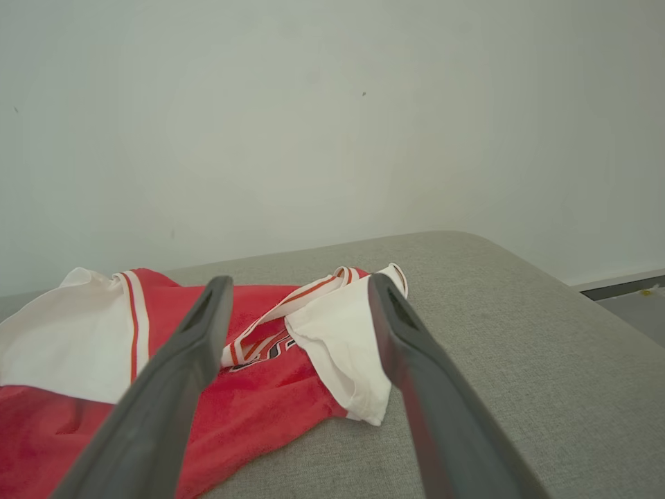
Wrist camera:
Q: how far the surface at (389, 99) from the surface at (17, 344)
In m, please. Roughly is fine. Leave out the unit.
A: 0.60
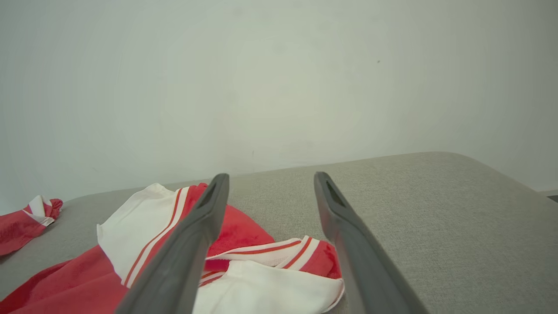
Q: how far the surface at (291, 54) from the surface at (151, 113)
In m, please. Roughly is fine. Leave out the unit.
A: 0.45
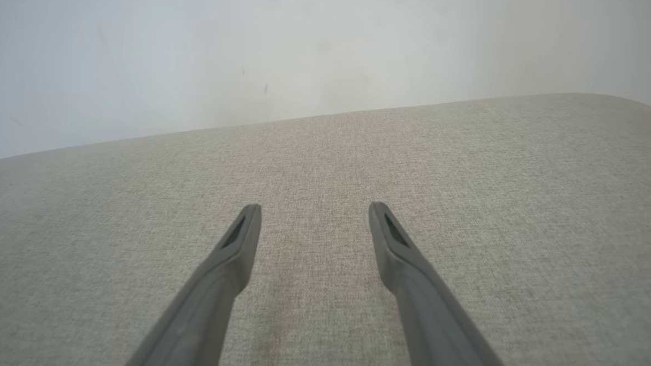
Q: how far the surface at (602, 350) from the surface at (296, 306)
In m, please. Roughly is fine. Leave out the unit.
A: 0.12
